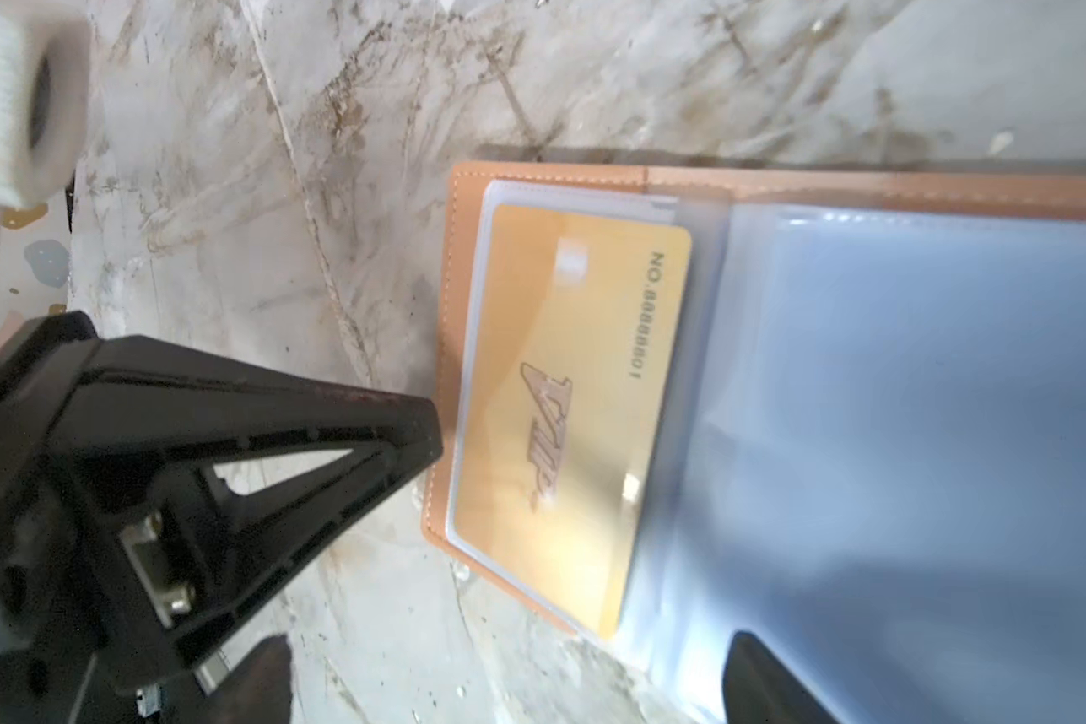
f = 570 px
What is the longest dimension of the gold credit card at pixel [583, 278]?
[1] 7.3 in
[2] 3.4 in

2

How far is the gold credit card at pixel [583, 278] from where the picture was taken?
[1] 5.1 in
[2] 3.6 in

1

